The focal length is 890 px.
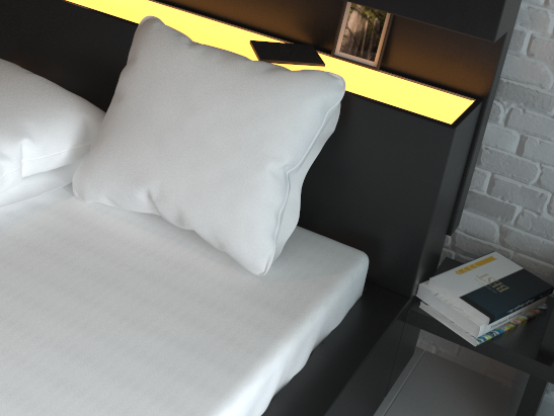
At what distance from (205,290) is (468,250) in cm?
81

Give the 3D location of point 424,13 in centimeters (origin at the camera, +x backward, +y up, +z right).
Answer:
(-192, 42, 32)

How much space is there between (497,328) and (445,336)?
0.39ft

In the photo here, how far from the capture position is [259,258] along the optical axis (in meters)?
1.85

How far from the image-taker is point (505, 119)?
213 cm

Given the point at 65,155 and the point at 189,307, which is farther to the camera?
the point at 65,155

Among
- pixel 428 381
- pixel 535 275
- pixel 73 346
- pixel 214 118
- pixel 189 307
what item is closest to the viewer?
pixel 73 346

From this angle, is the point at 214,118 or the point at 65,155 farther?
the point at 65,155

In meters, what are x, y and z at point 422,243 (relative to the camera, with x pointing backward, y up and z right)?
(-2.02, -0.08, 0.33)

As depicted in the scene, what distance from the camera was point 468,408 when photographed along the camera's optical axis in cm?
230

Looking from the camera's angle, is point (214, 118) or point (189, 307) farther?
point (214, 118)

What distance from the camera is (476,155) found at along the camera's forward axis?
216cm

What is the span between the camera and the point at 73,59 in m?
2.28

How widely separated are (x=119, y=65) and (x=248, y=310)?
79 cm

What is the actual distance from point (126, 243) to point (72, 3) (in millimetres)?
694

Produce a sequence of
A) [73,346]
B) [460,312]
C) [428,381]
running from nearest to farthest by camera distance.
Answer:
[73,346]
[460,312]
[428,381]

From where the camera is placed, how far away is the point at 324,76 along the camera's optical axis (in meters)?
1.89

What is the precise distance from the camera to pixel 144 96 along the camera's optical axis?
76.5 inches

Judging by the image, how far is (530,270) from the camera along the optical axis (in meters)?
2.25

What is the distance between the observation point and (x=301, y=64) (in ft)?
6.81

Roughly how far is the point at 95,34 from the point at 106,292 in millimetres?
767

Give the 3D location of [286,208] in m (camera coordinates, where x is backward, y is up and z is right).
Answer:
(-1.97, 0.00, 0.02)

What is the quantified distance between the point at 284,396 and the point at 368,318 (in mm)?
345
